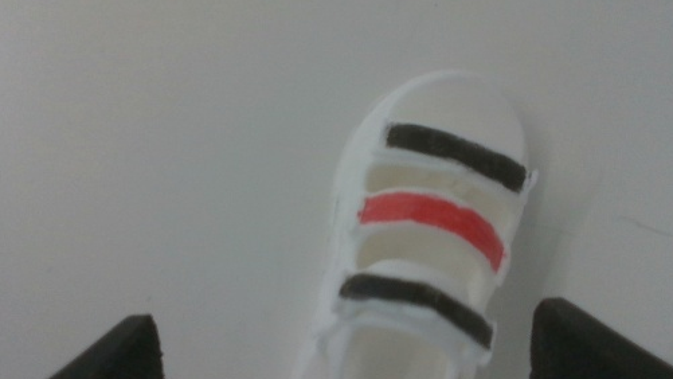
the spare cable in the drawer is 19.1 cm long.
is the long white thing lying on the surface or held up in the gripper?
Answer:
lying on the surface
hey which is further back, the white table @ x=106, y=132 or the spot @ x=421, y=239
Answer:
The white table.
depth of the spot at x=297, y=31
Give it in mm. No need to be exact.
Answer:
197 millimeters.
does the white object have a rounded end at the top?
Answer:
yes, it does
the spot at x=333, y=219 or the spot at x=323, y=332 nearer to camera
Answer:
The spot at x=323, y=332.
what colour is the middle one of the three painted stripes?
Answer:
the middle stripe is red.
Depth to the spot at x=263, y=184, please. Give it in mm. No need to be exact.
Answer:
196 millimeters.
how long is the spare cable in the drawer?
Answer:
19.1 cm
